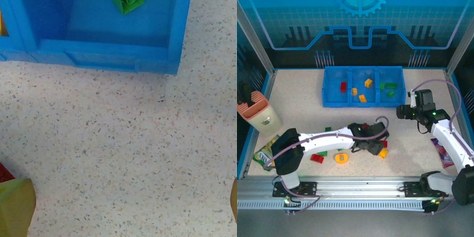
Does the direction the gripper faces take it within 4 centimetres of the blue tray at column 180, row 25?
No

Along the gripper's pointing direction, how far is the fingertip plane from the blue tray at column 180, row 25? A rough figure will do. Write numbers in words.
Thirteen centimetres

